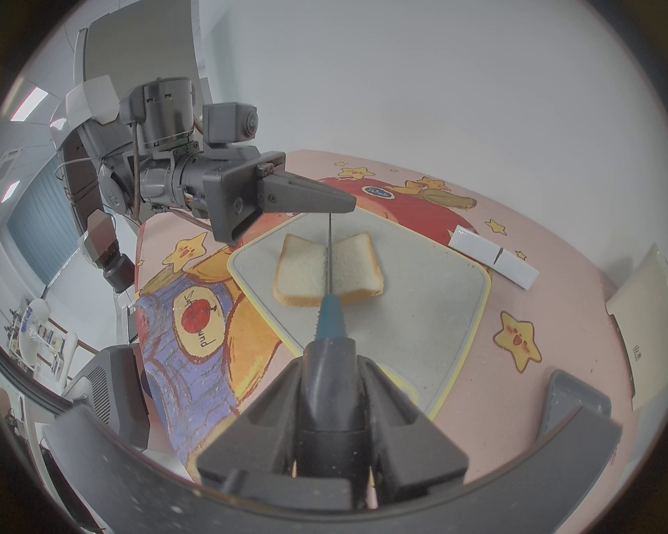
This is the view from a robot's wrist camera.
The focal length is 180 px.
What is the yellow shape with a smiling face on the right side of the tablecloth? A cartoon star.
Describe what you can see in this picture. Your gripper holds a knife with a blue section near its handle over bread on a board, with another robot arm reaching in from the left and a table covered in cartoon pictures underneath.
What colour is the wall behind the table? The wall behind the table is white.
What's the 3D distance the grey cutting board located at <446, 299> to pixel <202, 215>? Around 9.6 in.
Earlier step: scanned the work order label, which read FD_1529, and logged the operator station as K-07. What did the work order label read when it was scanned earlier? The work order label read FD_1529.
